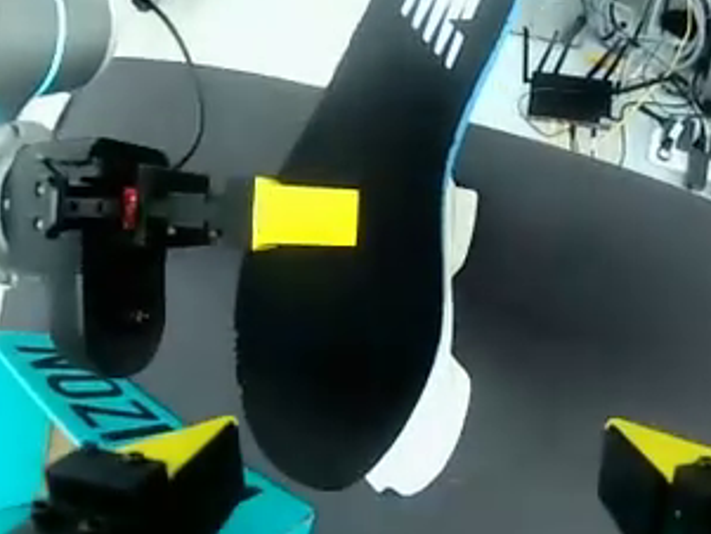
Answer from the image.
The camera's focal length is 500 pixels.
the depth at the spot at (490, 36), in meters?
0.17 meters

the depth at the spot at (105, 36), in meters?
0.33 meters

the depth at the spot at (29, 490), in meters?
0.57 meters

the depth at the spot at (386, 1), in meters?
0.18 meters

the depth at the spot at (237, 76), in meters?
0.57 meters

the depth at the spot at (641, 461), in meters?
0.08 meters

